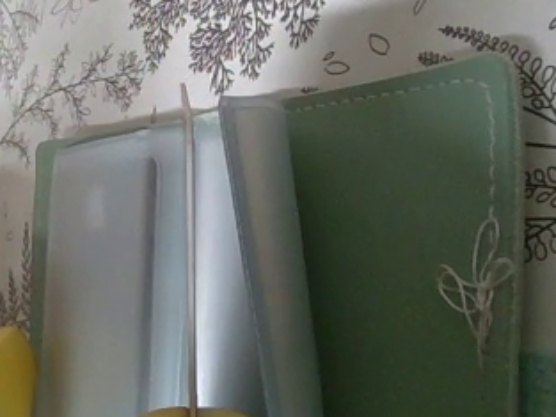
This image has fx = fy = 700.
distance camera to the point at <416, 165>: 11.5 cm.
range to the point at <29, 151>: 24.5 cm.
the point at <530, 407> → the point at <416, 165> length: 3.9 cm.
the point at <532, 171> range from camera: 10.4 cm.
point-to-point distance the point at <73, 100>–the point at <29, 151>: 3.7 cm.
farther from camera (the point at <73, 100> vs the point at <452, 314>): The point at <73, 100>.
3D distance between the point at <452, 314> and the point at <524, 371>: 1.3 cm.
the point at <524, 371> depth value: 10.2 cm.
